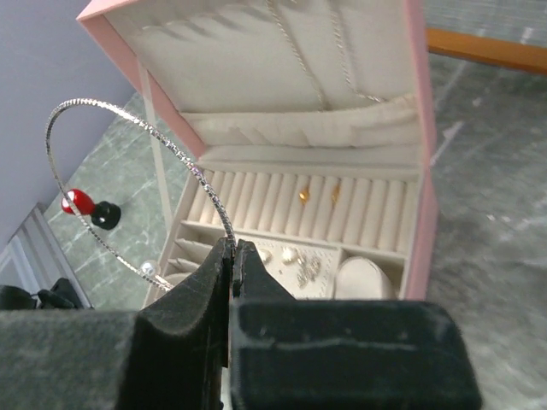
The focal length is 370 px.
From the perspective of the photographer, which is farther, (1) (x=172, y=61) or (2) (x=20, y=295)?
(2) (x=20, y=295)

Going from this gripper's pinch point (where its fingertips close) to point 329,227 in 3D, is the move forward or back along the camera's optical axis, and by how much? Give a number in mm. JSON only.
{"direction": "forward", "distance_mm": 160}

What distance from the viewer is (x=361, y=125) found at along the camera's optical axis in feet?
0.90

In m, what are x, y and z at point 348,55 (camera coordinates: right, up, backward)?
(0.048, 0.096, -0.241)

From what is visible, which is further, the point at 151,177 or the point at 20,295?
the point at 151,177

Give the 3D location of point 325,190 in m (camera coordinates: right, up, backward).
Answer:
(0.044, 0.012, -0.323)

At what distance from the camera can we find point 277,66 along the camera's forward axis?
0.27 metres

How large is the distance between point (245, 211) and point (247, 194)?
0.057ft

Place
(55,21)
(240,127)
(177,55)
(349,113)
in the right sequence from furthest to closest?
(55,21) → (240,127) → (177,55) → (349,113)

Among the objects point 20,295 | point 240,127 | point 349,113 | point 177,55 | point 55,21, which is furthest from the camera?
point 55,21

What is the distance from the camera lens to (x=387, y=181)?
30.3 centimetres

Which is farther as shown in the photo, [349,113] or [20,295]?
[20,295]

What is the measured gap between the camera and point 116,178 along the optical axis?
1.898ft

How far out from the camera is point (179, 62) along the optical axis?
0.985ft

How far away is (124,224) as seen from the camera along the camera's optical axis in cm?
53.1

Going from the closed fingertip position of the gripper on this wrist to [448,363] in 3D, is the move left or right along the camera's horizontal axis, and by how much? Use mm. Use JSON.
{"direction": "right", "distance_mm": 29}

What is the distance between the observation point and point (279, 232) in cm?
32.7

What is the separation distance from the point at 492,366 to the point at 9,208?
71.2 cm

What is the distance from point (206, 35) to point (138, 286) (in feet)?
1.10

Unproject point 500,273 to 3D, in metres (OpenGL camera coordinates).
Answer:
(0.180, -0.055, -0.303)

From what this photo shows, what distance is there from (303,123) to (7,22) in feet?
1.57

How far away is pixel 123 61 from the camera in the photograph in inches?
11.78

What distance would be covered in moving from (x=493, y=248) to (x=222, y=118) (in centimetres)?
25.5

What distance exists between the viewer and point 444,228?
33.5 centimetres

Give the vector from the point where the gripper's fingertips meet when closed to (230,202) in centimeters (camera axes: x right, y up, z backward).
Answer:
(-2.8, 2.0, -21.5)

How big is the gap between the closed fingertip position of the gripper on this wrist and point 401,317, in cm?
11.8

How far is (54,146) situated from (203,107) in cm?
41.0
